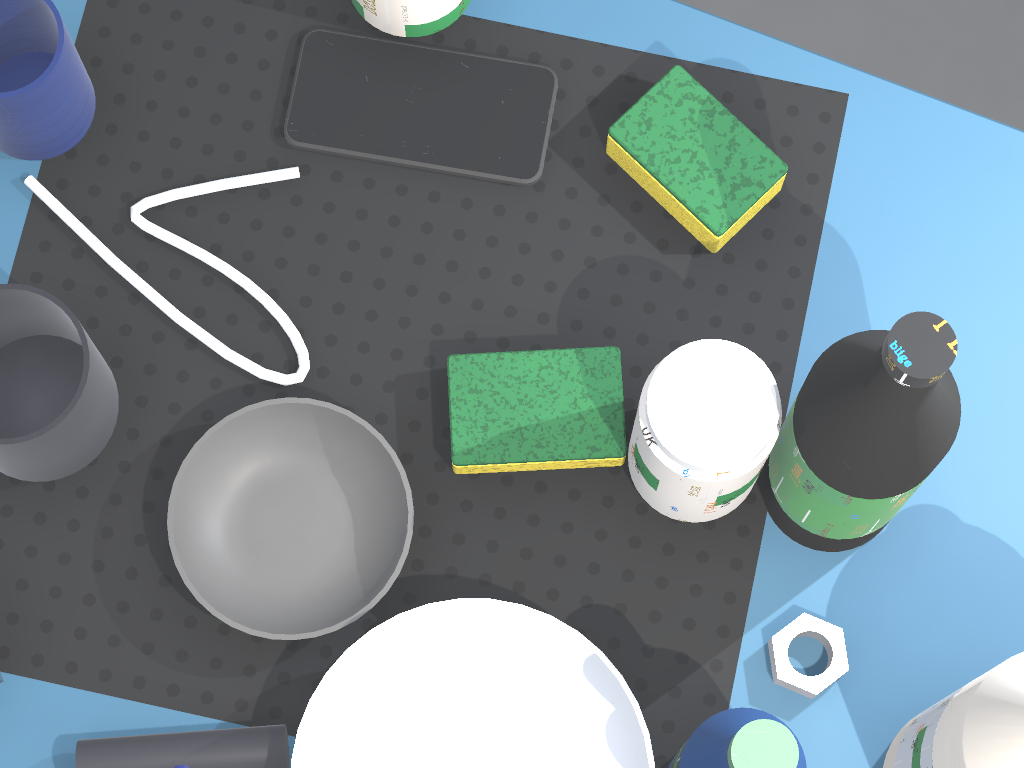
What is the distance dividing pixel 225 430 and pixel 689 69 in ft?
1.115

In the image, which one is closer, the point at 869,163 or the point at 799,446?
the point at 799,446

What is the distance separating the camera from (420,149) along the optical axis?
4.424 ft

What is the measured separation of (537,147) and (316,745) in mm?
361

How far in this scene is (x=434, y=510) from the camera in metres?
1.307

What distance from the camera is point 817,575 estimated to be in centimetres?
129.9

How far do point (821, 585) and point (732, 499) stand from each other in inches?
3.24

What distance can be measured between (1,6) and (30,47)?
61 millimetres

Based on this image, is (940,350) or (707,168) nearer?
(940,350)

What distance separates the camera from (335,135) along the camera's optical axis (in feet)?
4.430

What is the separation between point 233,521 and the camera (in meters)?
1.301

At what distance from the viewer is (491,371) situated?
51.05 inches

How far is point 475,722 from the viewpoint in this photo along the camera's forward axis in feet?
4.183

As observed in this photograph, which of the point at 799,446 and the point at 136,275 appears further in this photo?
the point at 136,275

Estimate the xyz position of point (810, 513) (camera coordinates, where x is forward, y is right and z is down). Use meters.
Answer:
(1.227, 0.154, 0.067)

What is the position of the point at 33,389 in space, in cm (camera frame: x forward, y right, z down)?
(131.9, -26.6, 0.3)

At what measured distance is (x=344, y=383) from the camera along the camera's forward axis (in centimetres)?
132.4
